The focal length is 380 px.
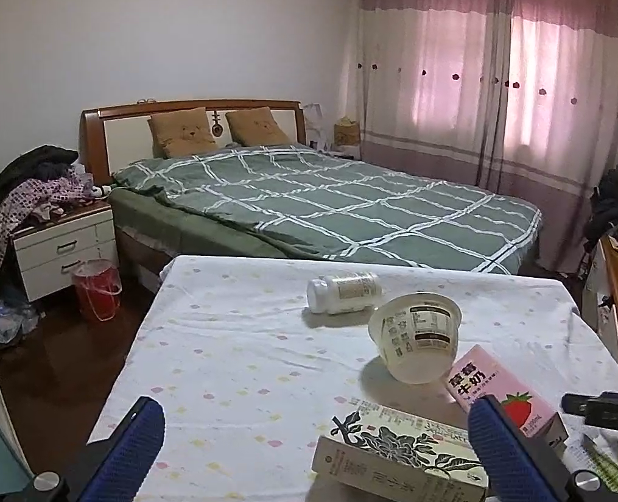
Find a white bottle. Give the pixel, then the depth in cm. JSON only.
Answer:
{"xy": [343, 291], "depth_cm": 43.1}

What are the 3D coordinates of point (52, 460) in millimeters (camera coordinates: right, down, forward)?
(-880, 673, 896)

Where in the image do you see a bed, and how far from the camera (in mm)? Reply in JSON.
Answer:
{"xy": [327, 203], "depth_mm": 1667}

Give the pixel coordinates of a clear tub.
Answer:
(416,337)

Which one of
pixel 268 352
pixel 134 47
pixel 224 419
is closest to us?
pixel 224 419

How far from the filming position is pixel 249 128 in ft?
8.782

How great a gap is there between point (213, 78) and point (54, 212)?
1.533 m

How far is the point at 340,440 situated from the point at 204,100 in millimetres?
2682

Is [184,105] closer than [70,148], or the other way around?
[70,148]

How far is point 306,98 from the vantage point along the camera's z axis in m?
3.276

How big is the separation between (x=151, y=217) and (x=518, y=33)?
310.2 cm

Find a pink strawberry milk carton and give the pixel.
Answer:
[498, 392]

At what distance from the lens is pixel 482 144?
286.2cm

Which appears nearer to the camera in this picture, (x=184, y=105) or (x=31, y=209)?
(x=31, y=209)

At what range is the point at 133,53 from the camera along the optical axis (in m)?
1.993

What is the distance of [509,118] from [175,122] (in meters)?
2.566

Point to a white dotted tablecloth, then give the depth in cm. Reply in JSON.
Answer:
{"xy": [254, 361], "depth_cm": 35.9}

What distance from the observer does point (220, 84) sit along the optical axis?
2.575 metres

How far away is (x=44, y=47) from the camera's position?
5.038 ft

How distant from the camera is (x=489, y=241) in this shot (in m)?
1.316

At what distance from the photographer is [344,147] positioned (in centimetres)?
365.2

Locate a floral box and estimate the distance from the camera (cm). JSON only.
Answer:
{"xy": [400, 462], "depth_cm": 20.1}

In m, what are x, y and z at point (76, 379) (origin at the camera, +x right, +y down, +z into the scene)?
(-0.976, 0.502, 1.276)
